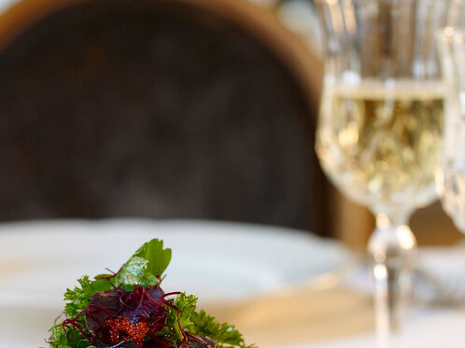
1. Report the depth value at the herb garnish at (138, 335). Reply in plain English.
From the lens, the herb garnish at (138, 335) is about 72 cm away.
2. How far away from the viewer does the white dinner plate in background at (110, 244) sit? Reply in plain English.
The white dinner plate in background at (110, 244) lies at roughly 118 cm from the camera.
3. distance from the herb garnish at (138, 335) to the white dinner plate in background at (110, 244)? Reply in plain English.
The herb garnish at (138, 335) and the white dinner plate in background at (110, 244) sit about 46 cm from each other.
